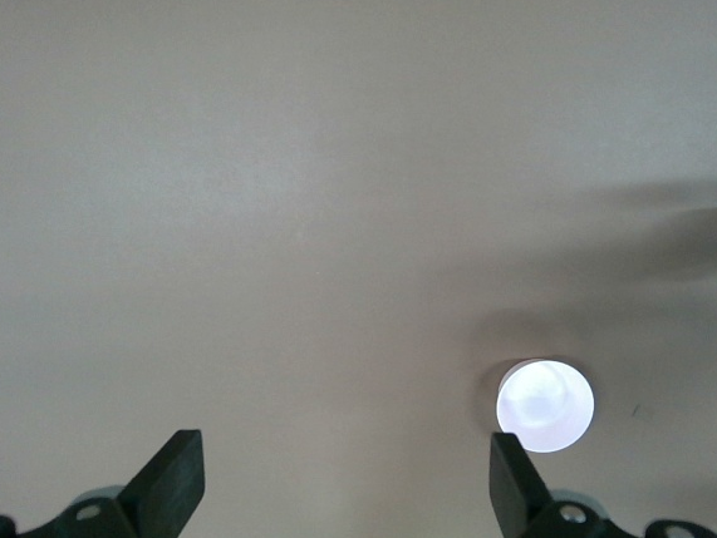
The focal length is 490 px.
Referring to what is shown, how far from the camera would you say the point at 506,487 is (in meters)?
0.13

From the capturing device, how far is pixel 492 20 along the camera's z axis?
1.854 ft

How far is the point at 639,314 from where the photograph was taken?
0.60m

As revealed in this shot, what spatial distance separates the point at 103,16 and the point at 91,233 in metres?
0.26

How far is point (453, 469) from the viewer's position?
25.34 inches

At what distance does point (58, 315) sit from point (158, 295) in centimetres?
14.1

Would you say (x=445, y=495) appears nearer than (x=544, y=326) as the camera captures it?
No

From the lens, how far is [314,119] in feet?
1.95

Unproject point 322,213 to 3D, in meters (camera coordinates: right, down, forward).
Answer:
(-0.045, -0.069, 0.610)

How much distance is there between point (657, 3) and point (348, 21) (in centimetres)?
35.8

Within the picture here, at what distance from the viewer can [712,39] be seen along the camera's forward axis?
551 mm

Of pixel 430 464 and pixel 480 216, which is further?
pixel 430 464

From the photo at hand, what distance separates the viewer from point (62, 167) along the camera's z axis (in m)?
0.62

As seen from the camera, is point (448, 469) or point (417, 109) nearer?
point (417, 109)

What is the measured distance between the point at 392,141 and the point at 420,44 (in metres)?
0.12

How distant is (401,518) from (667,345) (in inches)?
16.55

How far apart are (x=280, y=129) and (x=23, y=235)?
36.3 centimetres

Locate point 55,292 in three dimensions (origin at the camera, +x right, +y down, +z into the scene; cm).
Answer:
(-39.6, 3.1, 64.8)

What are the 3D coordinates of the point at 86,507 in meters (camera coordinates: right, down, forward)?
(-0.059, 0.051, 0.105)

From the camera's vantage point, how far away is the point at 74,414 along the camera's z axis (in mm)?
669

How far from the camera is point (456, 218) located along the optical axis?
1.967ft
